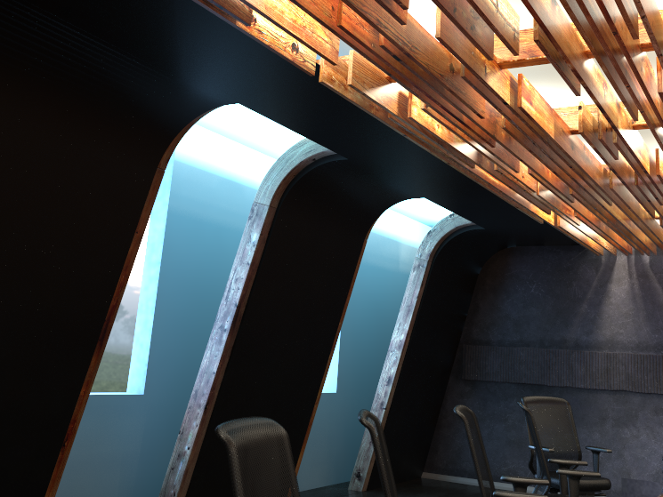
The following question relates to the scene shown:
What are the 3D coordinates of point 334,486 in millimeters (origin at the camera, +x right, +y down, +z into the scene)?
(40, 2766, 9586)

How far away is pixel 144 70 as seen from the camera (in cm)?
458

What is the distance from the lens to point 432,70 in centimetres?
394

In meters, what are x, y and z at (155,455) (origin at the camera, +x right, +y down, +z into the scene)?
(-1.52, 1.78, 7.13)

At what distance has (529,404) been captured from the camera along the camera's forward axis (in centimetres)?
752

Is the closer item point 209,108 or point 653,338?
point 209,108

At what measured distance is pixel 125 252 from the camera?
17.6 ft

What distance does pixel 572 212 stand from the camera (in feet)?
25.0

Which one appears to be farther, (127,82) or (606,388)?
(606,388)

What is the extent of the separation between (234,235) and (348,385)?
2.98 meters

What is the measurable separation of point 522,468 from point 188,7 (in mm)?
8113

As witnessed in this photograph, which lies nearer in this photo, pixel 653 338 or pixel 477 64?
pixel 477 64

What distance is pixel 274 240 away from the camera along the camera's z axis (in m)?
6.69

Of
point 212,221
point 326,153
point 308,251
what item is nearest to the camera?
point 326,153

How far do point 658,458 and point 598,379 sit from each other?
108 cm

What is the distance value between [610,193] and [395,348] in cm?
371

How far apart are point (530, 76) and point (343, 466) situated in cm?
598

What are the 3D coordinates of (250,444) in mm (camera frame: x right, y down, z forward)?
(-271, 655, 2752)

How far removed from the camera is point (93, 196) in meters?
5.00

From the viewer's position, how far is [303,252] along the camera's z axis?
23.3 ft

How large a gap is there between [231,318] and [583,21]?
13.4 ft

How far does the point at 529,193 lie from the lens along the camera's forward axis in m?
6.61

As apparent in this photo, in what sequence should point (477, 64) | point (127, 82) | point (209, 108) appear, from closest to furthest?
point (477, 64), point (127, 82), point (209, 108)
